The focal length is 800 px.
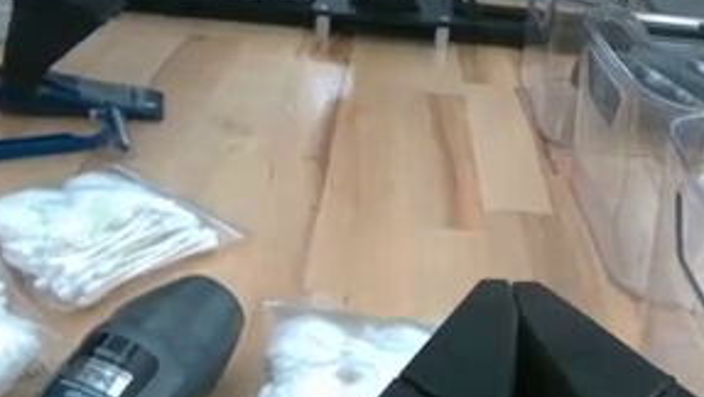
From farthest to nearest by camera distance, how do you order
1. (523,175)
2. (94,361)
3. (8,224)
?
(523,175)
(8,224)
(94,361)

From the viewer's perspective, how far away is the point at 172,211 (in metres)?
0.41

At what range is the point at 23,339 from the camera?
1.033 feet

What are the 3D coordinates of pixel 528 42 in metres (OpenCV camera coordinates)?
(0.154, -0.135, 0.674)

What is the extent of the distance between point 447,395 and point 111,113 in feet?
1.52

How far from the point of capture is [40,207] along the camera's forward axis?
1.262ft

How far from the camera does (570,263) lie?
41.0 centimetres

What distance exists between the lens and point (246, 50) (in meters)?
0.66

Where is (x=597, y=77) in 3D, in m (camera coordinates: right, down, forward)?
(0.135, -0.067, 0.422)

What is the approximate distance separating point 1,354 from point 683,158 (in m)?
0.26

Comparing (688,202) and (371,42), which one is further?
(371,42)

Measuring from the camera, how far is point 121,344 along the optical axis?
0.910 feet

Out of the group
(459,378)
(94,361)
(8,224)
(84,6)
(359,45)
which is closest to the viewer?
(459,378)

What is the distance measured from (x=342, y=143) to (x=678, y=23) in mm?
473

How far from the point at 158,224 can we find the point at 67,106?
16.8cm

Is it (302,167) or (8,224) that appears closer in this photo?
(8,224)

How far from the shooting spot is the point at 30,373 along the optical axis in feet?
1.03

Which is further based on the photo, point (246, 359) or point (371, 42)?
point (371, 42)

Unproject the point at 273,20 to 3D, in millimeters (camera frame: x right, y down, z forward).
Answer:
(-69, -162, 729)

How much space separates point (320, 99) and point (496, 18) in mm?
257

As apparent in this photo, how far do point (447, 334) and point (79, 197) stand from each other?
1.121ft

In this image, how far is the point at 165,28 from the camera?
2.283 ft

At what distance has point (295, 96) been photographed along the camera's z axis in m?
0.58
